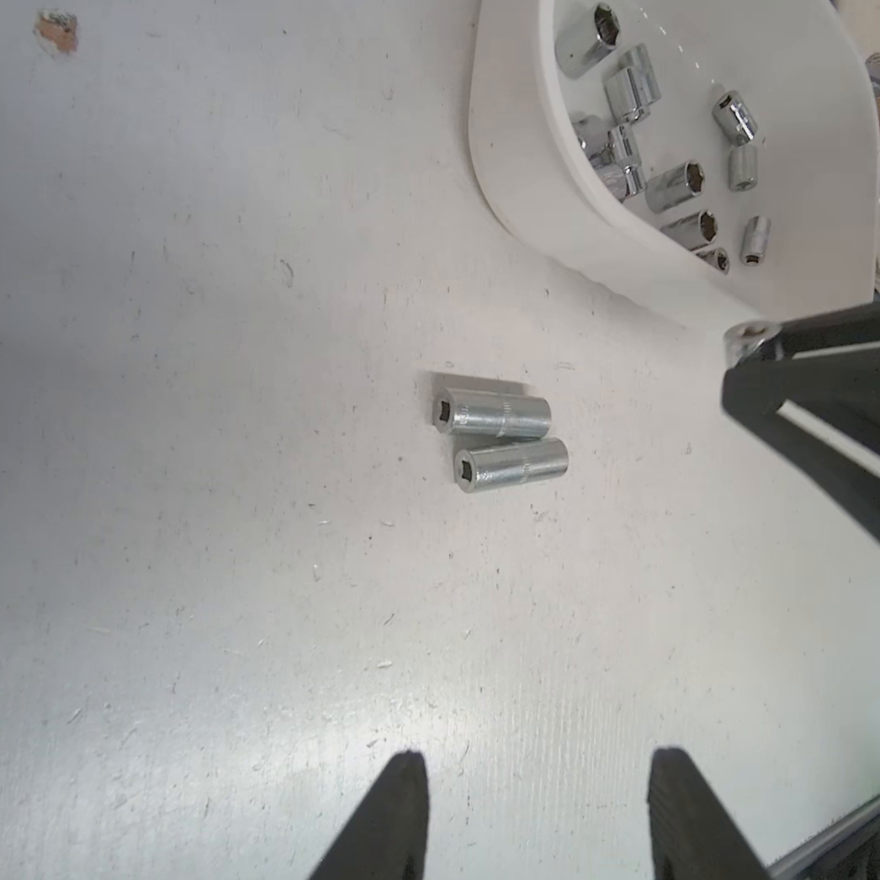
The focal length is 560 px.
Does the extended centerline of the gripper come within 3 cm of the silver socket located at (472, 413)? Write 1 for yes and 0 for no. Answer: 1
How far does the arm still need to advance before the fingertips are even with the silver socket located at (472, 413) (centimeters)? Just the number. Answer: 13.8
